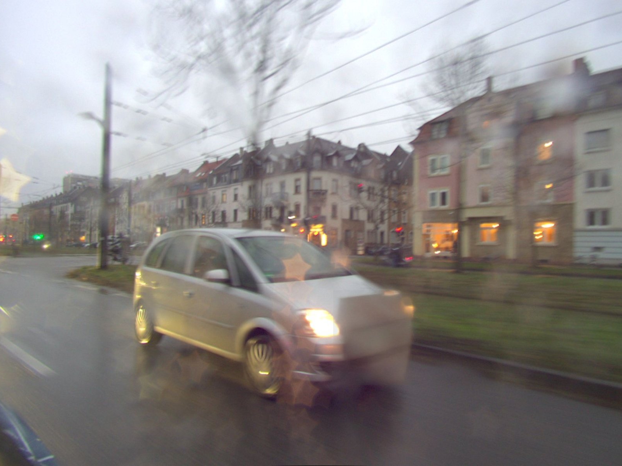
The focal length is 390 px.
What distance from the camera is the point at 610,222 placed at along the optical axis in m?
29.7

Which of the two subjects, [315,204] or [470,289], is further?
[315,204]

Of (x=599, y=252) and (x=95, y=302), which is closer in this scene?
(x=95, y=302)

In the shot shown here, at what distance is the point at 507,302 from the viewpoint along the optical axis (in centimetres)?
893

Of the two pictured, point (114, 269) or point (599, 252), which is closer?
point (114, 269)

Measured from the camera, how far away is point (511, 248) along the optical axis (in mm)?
34512

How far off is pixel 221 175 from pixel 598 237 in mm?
58483

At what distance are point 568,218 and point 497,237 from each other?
582 centimetres

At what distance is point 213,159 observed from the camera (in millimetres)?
19774

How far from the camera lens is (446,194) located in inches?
1554

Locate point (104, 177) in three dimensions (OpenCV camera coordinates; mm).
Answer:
(-8433, -2227, 16124)

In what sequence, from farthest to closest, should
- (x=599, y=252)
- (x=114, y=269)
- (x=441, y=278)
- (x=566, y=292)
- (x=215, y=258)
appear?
(x=599, y=252)
(x=114, y=269)
(x=441, y=278)
(x=566, y=292)
(x=215, y=258)

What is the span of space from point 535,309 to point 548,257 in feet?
96.4

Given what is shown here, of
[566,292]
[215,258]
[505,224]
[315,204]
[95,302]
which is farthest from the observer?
[315,204]

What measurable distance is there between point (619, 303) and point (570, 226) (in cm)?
2683

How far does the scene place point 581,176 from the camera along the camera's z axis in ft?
102

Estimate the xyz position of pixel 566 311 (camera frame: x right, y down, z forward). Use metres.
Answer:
(5.17, 1.55, 7.72)

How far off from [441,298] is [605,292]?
5693 millimetres

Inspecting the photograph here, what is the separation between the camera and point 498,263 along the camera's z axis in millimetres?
31275

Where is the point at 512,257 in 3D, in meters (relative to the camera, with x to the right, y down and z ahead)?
(18.13, 2.17, 34.45)

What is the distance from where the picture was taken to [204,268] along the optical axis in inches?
171

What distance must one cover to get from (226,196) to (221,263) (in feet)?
219

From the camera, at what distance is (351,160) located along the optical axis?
192 feet
